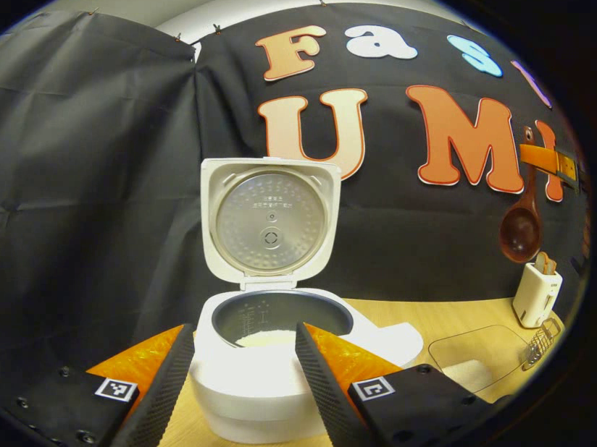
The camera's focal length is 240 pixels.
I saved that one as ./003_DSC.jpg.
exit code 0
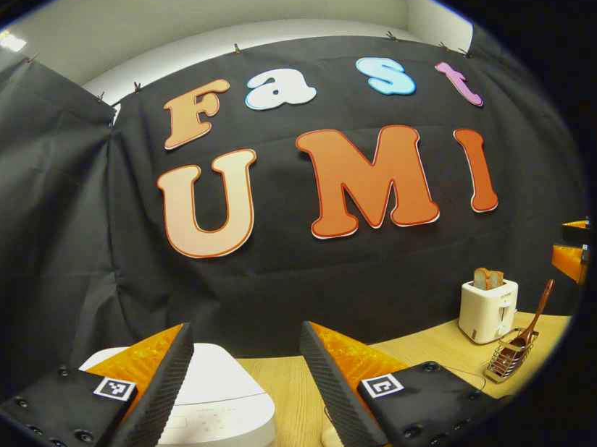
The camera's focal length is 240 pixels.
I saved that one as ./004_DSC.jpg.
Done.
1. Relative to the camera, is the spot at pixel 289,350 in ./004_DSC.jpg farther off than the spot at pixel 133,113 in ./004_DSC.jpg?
no
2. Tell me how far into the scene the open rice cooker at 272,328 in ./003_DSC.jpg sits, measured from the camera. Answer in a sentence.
The camera sees the open rice cooker at 272,328 in ./003_DSC.jpg at a depth of 419 mm.
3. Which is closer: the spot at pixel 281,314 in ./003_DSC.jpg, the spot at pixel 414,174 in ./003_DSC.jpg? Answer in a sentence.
Of the spot at pixel 281,314 in ./003_DSC.jpg and the spot at pixel 414,174 in ./003_DSC.jpg, the camera is closer to the spot at pixel 281,314 in ./003_DSC.jpg.
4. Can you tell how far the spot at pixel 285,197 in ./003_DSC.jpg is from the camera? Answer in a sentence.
The spot at pixel 285,197 in ./003_DSC.jpg appears at a camera distance of 391 mm.
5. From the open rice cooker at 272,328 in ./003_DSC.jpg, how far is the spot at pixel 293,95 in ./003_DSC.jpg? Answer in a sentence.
The distance from the open rice cooker at 272,328 in ./003_DSC.jpg to the spot at pixel 293,95 in ./003_DSC.jpg is 720 mm.
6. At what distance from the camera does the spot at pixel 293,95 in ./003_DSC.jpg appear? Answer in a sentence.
In camera coordinates, the spot at pixel 293,95 in ./003_DSC.jpg has a depth of 624 mm.
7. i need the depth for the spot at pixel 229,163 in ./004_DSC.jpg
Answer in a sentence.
Looking through the camera, the spot at pixel 229,163 in ./004_DSC.jpg is about 515 mm away.
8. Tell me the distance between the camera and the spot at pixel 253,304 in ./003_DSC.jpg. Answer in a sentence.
The camera is separated from the spot at pixel 253,304 in ./003_DSC.jpg by 393 mm.
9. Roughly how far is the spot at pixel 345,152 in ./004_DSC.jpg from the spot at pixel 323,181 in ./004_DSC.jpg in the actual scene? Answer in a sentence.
The estimated distance from the spot at pixel 323,181 in ./004_DSC.jpg to the spot at pixel 345,152 in ./004_DSC.jpg is 106 mm.
